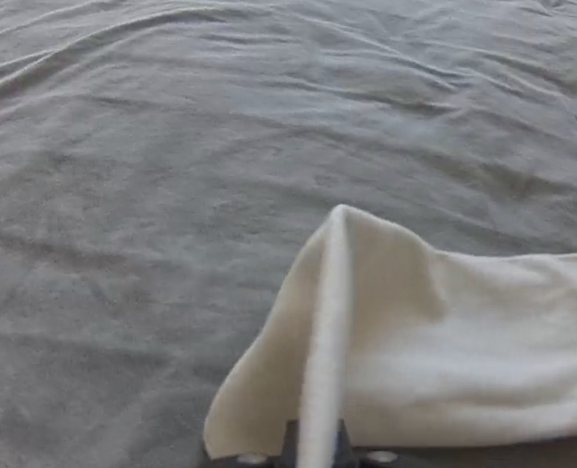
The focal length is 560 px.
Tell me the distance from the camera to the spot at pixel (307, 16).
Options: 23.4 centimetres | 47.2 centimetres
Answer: 47.2 centimetres
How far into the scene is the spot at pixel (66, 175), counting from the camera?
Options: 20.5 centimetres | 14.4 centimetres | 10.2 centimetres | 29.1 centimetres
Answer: 29.1 centimetres
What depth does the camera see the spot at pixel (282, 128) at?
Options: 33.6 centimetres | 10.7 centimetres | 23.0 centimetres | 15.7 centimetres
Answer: 33.6 centimetres
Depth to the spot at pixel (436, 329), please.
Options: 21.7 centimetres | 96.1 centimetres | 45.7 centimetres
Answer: 21.7 centimetres
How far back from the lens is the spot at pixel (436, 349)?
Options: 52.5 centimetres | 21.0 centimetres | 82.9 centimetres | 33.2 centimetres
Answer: 21.0 centimetres
